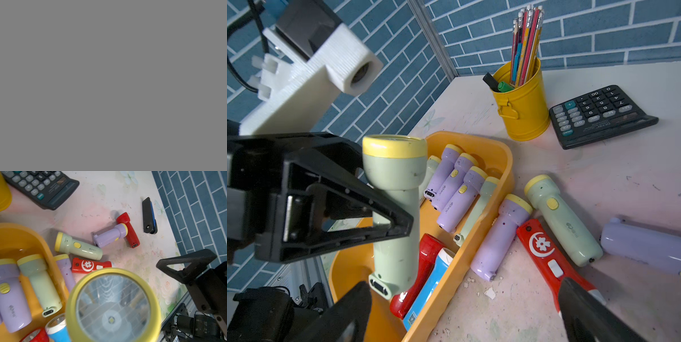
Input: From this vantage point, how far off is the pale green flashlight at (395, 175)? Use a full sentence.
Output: Seen from the camera, the pale green flashlight at (395, 175) lies at a depth of 13 cm.
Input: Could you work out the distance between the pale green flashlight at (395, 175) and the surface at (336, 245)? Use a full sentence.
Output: The 3D distance between the pale green flashlight at (395, 175) and the surface at (336, 245) comes to 5 cm.
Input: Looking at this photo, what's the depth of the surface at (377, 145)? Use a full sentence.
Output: Looking through the camera, the surface at (377, 145) is about 12 cm away.
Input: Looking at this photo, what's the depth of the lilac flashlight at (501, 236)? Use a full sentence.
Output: Relative to the camera, the lilac flashlight at (501, 236) sits at a depth of 28 cm.
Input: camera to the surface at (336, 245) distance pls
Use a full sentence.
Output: The distance from the camera to the surface at (336, 245) is 12 cm.
